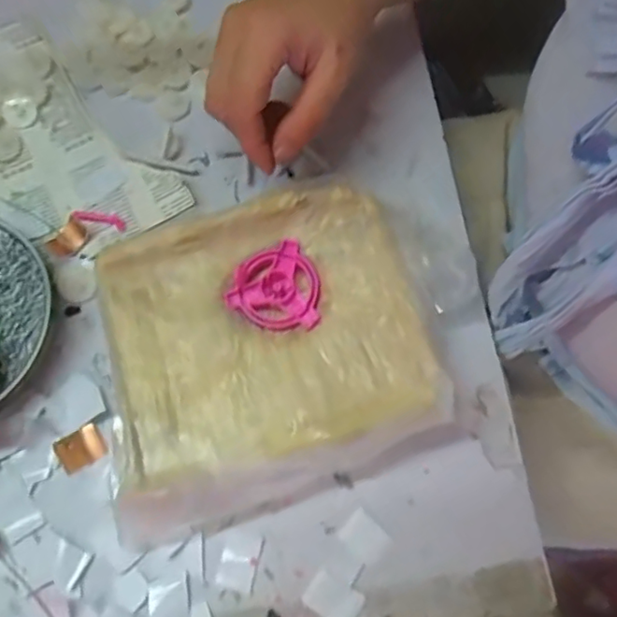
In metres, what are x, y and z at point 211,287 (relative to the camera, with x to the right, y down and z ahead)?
(-0.057, -0.012, 0.359)

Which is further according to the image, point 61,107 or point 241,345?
point 61,107

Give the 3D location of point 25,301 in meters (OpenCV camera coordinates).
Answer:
(-0.176, -0.004, 0.377)

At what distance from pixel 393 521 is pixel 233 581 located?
9.4 cm

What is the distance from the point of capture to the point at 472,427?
358 millimetres

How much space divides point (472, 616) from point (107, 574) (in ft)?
0.65

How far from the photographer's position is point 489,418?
35.9 centimetres

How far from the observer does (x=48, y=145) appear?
0.42 meters

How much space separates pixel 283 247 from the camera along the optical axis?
367 mm

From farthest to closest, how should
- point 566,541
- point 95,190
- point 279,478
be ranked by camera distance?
point 566,541 > point 95,190 > point 279,478

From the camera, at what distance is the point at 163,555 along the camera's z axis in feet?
1.09

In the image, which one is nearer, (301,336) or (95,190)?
(301,336)

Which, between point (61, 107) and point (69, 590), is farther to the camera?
point (61, 107)

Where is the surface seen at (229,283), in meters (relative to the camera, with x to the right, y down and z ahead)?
(-0.047, -0.015, 0.361)

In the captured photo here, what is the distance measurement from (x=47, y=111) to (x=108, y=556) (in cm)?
30.5

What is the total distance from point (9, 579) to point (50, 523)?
0.03 metres

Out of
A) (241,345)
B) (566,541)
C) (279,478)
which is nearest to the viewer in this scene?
(279,478)

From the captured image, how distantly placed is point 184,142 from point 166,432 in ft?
0.66

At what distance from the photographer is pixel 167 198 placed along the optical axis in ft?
1.32

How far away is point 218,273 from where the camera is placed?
36.1 cm

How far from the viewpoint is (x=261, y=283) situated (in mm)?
364

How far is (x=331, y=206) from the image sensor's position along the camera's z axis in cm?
36.8

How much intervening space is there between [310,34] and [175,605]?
31.5 cm
